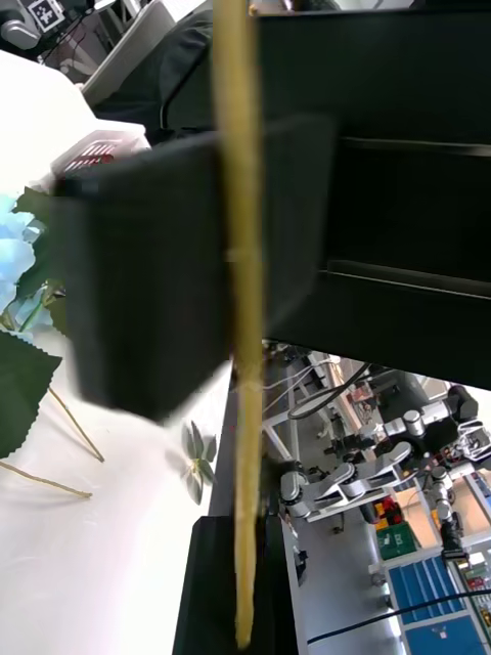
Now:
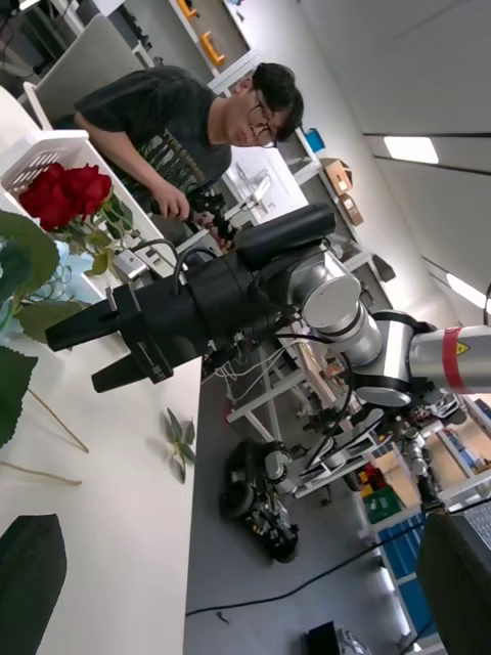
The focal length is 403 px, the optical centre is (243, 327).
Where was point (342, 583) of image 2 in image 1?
[345, 619]
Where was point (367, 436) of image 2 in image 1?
[391, 469]
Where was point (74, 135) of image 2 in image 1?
[131, 129]
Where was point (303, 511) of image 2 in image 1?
[313, 536]
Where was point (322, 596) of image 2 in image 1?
[324, 630]
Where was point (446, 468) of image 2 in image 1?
[469, 513]
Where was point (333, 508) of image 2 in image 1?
[345, 537]
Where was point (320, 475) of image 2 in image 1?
[337, 503]
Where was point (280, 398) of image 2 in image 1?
[303, 417]
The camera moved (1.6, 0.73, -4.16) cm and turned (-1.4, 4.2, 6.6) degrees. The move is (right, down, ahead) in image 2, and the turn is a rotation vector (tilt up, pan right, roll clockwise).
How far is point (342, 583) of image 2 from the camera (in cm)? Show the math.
Same point in image 1: (345, 619)
Lens distortion: too large to triangulate
Estimated depth ≈ 306.7 cm
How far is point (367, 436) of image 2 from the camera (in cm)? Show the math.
Same point in image 1: (391, 469)
Lens distortion: small
Without the rotation = (391, 469) rotated by (1.4, -4.2, -6.6) degrees = (371, 439)
Disparity in x = 371 − 367 = 4 px, too small to triangulate
Estimated depth ≈ 228.8 cm
